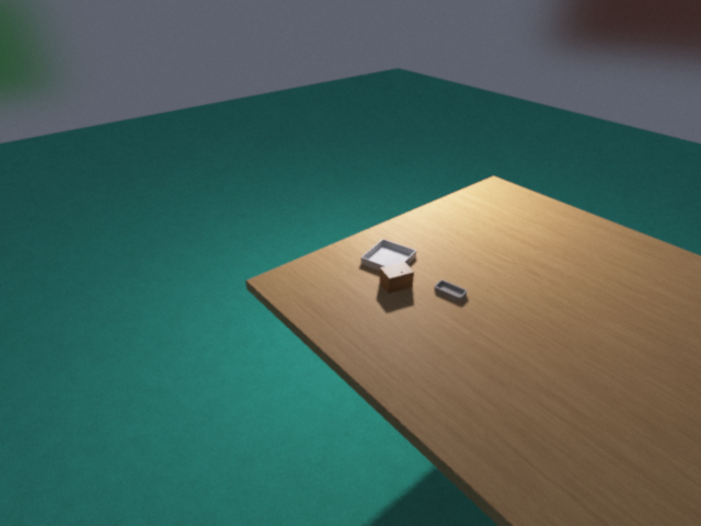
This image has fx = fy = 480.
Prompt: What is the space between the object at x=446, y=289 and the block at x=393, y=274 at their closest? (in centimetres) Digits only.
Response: 5.3

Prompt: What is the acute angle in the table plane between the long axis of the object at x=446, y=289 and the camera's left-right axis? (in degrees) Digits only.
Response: 38

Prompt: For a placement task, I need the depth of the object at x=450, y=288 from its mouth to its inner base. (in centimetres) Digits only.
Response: 1.0

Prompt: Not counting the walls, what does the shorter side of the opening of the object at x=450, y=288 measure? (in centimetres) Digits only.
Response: 3.2

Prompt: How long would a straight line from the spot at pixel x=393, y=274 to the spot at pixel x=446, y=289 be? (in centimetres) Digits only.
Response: 13.9

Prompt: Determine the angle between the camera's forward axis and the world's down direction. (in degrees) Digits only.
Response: 56

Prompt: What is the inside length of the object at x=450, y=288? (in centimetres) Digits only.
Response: 6.7

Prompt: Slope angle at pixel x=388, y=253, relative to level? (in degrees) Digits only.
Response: 1

